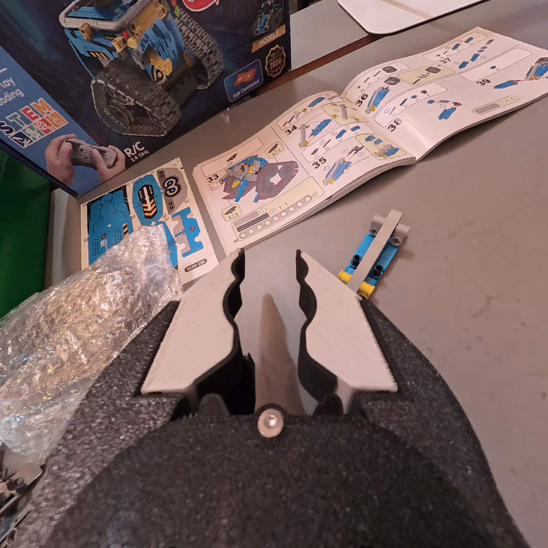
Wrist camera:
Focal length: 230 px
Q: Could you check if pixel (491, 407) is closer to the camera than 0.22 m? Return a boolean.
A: true
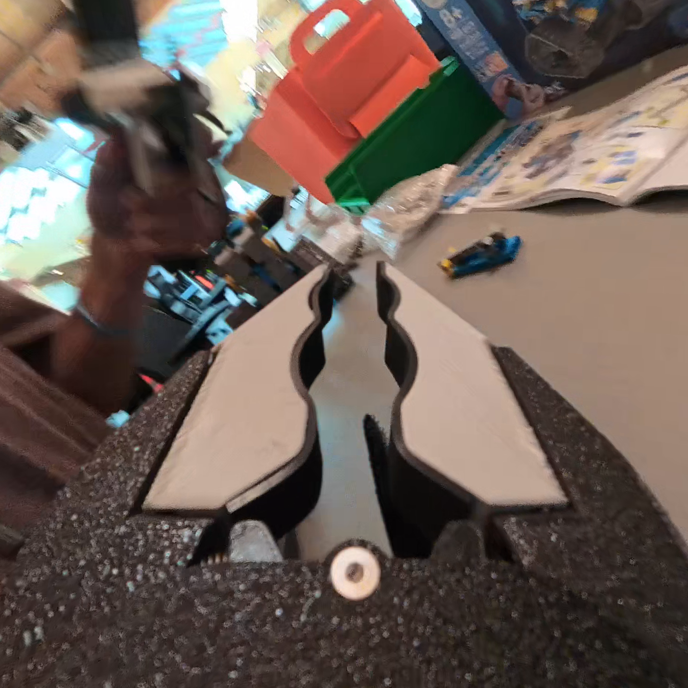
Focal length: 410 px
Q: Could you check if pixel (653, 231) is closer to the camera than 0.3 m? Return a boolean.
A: true
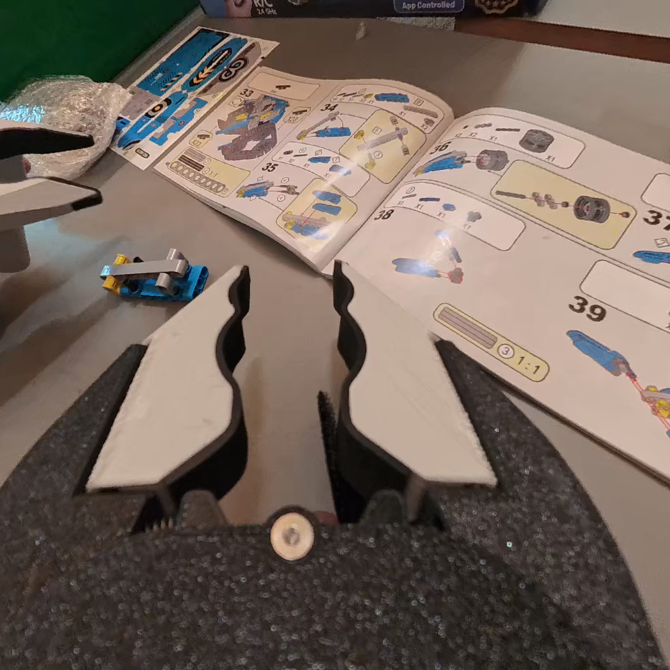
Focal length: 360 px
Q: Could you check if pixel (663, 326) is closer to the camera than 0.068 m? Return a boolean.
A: false
